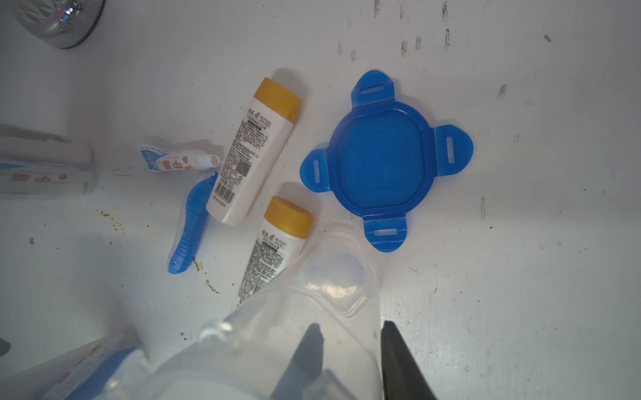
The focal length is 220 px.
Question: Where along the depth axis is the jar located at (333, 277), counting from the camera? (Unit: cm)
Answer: 18.5 cm from the camera.

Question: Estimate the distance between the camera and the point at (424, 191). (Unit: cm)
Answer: Somewhere near 16.2 cm.

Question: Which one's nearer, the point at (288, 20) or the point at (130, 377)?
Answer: That's the point at (288, 20).

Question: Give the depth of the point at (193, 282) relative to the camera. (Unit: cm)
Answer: Close to 23.4 cm.

